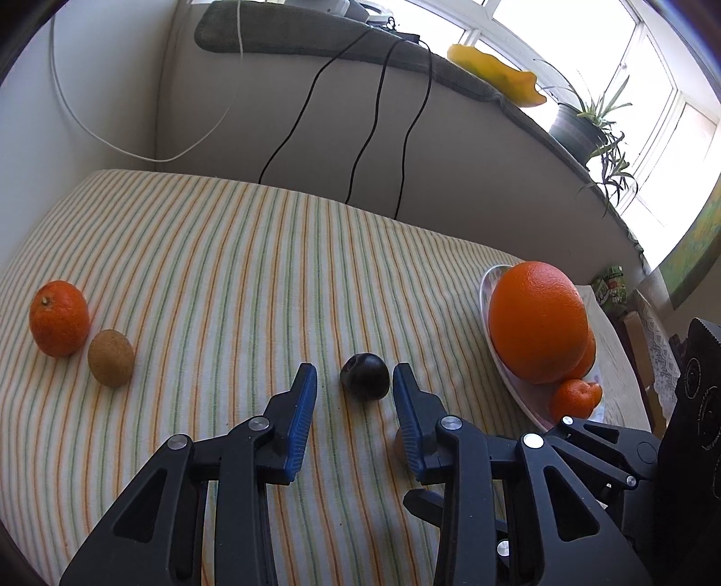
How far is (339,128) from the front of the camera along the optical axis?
1.022 ft

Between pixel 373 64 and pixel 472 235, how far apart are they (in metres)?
0.37

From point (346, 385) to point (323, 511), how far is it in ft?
0.21

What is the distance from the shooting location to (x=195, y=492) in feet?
0.18

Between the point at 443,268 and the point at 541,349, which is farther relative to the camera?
the point at 443,268

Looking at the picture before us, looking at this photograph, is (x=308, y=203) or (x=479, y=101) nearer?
(x=308, y=203)

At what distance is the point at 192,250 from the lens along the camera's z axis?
0.510ft

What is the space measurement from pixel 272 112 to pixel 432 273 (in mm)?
281

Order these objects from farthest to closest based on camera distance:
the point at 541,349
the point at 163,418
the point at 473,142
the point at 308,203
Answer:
the point at 473,142 > the point at 308,203 > the point at 541,349 > the point at 163,418

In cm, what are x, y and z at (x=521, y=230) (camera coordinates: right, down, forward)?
(35.2, -14.6, 49.7)

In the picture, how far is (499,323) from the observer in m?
0.14

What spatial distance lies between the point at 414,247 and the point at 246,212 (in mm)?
150

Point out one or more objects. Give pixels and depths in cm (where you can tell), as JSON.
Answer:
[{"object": "mandarin", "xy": [59, 318]}, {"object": "dark plum", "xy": [364, 375], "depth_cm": 12.6}, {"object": "plate", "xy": [489, 289]}, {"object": "yellow bowl", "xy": [495, 74]}, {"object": "potted plant", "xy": [586, 130]}, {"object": "striped cloth", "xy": [253, 269], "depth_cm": 16.5}]

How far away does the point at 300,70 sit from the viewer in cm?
24.8

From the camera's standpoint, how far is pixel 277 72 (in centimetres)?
24.5

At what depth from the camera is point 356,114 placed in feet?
0.98

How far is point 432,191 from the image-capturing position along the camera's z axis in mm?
421

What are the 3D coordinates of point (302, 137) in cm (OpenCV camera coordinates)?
(-6.9, -21.2, 31.4)
